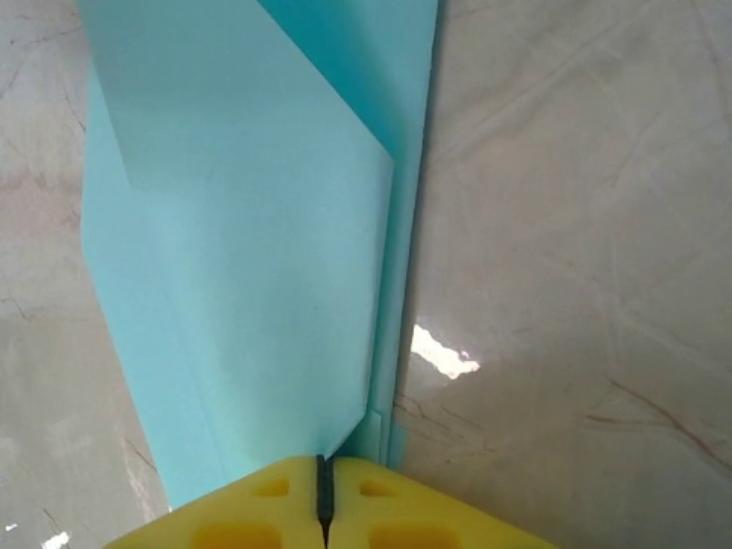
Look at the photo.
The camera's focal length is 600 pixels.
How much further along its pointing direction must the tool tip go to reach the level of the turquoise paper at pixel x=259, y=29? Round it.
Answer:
4 centimeters
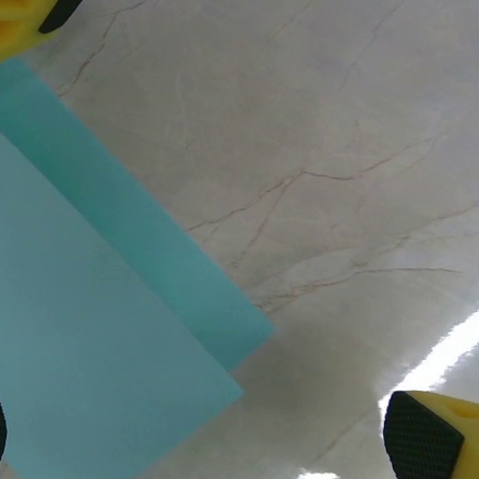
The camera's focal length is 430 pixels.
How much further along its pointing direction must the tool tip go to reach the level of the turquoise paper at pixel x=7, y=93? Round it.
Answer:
9 centimeters
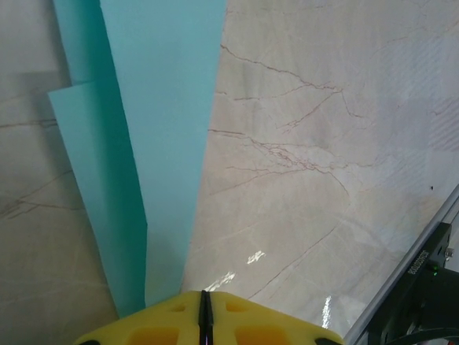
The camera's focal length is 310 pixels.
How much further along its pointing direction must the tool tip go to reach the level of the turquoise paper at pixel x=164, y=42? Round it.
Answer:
1 centimeter
